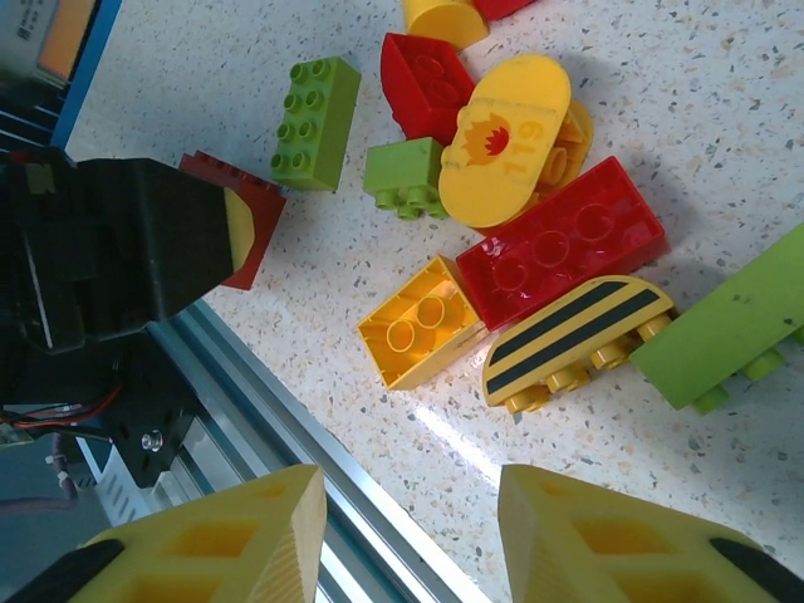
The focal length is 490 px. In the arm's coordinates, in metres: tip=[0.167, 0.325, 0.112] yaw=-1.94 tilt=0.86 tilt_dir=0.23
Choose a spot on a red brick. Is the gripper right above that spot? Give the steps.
Red brick: pixel (559, 258)
Where the gripper would land: (566, 451)
Offset right in the image ≈ 0.011 m
Offset up in the image ≈ 0.064 m
Image right, in the arm's axes = (cos(yaw), sin(yaw)) = (cos(-1.94), sin(-1.94)) = (-0.361, -0.933)
Image up, in the arm's axes = (-sin(yaw), cos(yaw)) = (0.933, -0.361)
Move = offset right * image right + offset up * image up = 0.011 * (-0.361, -0.933) + 0.064 * (0.933, -0.361) = (0.056, -0.033) m
Goal = tip + move = (0.167, 0.325) + (0.056, -0.033) = (0.223, 0.292) m
Length of the move = sqrt(0.056^2 + (-0.033)^2) = 0.065 m
Lined up (within 0.02 m)? 0.065 >= 0.02, so no
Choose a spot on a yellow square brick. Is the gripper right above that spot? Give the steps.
Yellow square brick: pixel (421, 333)
Where the gripper would land: (566, 451)
Offset right in the image ≈ -0.045 m
Offset up in the image ≈ 0.045 m
Image right, in the arm's axes = (cos(yaw), sin(yaw)) = (cos(-1.94), sin(-1.94)) = (-0.361, -0.933)
Image up, in the arm's axes = (-sin(yaw), cos(yaw)) = (0.933, -0.361)
Move = offset right * image right + offset up * image up = -0.045 * (-0.361, -0.933) + 0.045 * (0.933, -0.361) = (0.058, 0.026) m
Goal = tip + move = (0.167, 0.325) + (0.058, 0.026) = (0.225, 0.351) m
Length of the move = sqrt(0.058^2 + 0.026^2) = 0.064 m
Lined up (within 0.02 m)? 0.064 >= 0.02, so no
